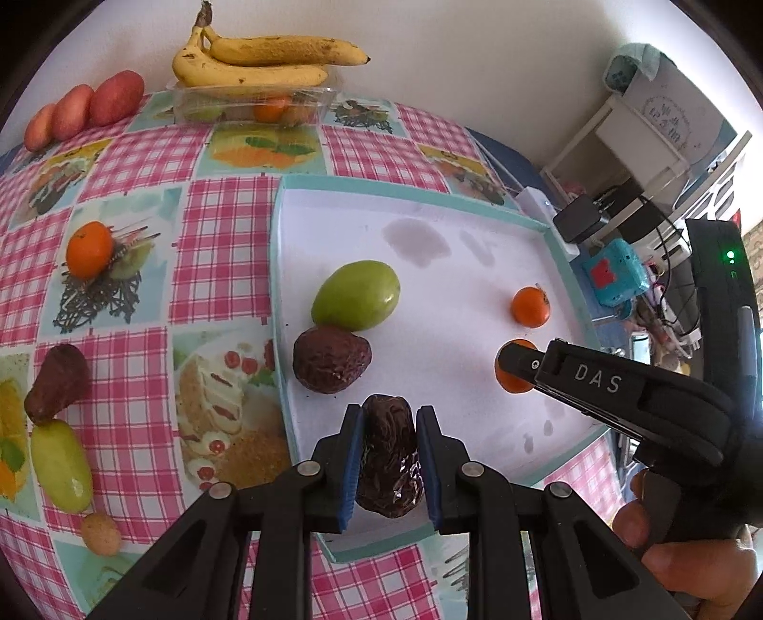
Which side of the image would the green fruit at (358, 295) move toward on its way to the orange at (501, 375), the left or the right?
(A) left (B) right
Answer: (B)
The green fruit at (358, 295) needs to end up where the dark brown wrinkled fruit at (329, 356) is; how far left/right, up/down and forward/back should it go by the camera's axes?
(A) left: 1.2 centimeters, then down: 3.1 centimeters, then back: 1.5 centimeters (B) left: 1.2 centimeters, then up: 3.1 centimeters, then back: 1.5 centimeters
Answer: (A)
Is the dark brown wrinkled fruit at (329, 356) too wide for gripper fingers that max out at 9 centimeters?
(A) No (B) Yes
Answer: (A)
